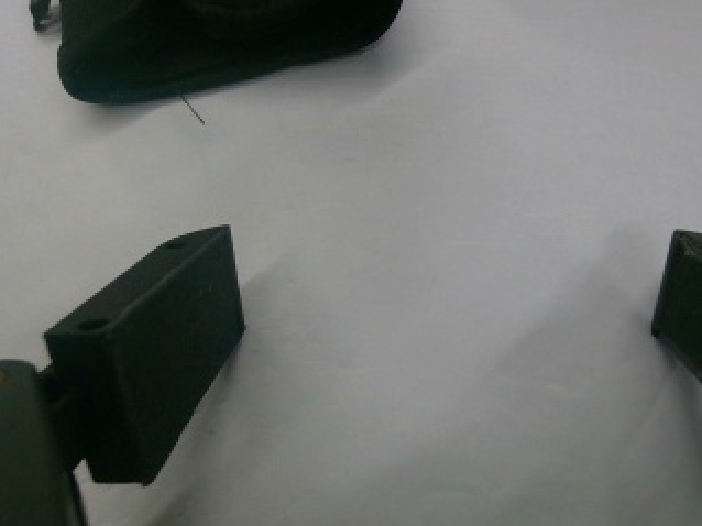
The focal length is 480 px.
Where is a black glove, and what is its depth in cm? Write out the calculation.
Position in the image: (216, 38)
Edges: (58, 52), (351, 52)
Span in the image = 351 - 58 = 293 px
Actual span ≈ 7.1 cm
Depth = focal length * actual span / span in the image = 480 * 7.1 / 293 = 11.6 cm
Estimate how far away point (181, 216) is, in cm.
11.1
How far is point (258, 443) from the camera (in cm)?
9.1
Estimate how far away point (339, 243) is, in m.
0.109
